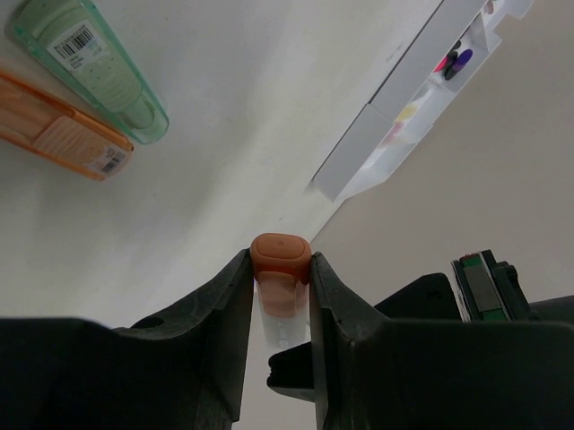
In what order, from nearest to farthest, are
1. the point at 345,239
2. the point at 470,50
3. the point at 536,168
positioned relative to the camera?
1. the point at 470,50
2. the point at 536,168
3. the point at 345,239

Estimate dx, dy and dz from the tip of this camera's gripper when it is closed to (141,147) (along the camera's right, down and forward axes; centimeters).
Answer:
(-8.2, -5.6, 5.2)

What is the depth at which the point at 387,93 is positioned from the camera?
41.5cm

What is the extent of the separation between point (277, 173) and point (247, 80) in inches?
6.26

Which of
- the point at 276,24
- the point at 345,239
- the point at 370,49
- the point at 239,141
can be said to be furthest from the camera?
the point at 345,239

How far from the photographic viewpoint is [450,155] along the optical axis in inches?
25.56

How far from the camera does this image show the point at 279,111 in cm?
28.8

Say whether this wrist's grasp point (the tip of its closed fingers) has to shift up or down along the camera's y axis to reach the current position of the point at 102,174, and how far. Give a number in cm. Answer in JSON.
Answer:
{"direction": "up", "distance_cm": 3.8}

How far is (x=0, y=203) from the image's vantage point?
0.16m

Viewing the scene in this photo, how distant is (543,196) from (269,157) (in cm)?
50.2

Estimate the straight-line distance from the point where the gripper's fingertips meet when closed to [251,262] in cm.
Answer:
2.0

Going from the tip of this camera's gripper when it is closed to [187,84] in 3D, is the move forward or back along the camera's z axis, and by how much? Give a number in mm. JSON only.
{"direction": "forward", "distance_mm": 43}

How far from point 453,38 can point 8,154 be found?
0.40 m

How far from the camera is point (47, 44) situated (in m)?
0.12

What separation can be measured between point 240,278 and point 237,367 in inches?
1.03

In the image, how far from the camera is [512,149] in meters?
0.59

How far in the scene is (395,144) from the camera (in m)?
0.67

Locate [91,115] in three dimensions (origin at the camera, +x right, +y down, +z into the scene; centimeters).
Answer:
(-9.1, -4.3, 15.6)

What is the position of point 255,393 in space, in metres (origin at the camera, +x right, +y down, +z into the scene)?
(-0.077, 0.350, 0.675)

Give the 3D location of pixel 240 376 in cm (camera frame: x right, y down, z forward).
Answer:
(-1.7, 5.1, 10.8)

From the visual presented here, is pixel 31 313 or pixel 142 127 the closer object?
pixel 142 127

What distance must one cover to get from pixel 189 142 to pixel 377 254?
60.4 centimetres

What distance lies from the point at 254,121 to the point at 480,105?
503 mm

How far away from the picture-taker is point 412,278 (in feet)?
2.40

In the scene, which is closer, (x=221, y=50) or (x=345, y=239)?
(x=221, y=50)

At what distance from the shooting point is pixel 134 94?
0.511 ft
